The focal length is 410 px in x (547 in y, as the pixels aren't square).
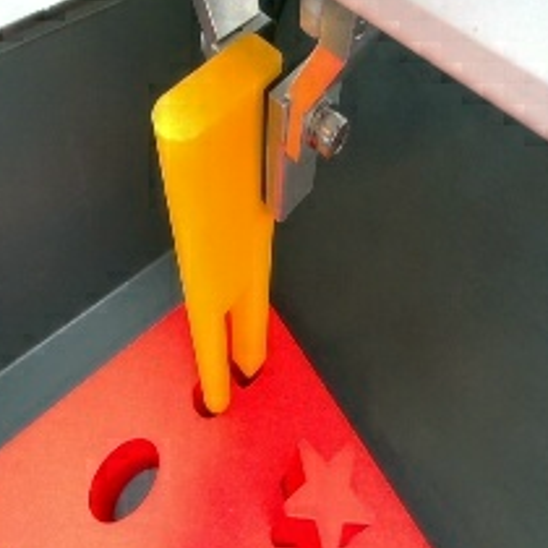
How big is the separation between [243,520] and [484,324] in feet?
0.473

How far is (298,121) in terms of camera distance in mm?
116

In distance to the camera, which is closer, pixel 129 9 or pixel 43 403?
pixel 129 9

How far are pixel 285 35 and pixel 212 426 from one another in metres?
0.204

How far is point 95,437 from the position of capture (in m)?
0.212

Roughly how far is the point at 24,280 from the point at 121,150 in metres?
0.090

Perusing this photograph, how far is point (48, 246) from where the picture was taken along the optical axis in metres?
0.257

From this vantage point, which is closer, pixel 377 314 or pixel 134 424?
pixel 134 424

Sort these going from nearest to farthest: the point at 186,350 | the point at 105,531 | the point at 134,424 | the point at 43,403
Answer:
the point at 105,531
the point at 134,424
the point at 186,350
the point at 43,403

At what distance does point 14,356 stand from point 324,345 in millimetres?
214

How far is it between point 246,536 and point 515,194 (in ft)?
0.605

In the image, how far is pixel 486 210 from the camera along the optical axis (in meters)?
0.217

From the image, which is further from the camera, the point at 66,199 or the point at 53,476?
the point at 66,199

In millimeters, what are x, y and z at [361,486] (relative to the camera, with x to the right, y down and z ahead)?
(44, 82, 215)

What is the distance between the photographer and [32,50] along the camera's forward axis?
0.671 ft

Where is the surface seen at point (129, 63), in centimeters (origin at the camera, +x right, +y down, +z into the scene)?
(-8.9, -9.7, 24.0)

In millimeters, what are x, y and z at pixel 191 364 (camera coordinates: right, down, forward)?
(-48, 39, 234)

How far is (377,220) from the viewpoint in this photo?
0.818 ft

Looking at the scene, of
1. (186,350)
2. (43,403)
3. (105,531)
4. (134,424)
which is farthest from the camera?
(43,403)

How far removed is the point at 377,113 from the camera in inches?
9.76

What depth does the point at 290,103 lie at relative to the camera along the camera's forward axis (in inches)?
4.51

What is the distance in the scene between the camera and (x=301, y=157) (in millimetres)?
125

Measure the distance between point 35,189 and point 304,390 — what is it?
0.185m
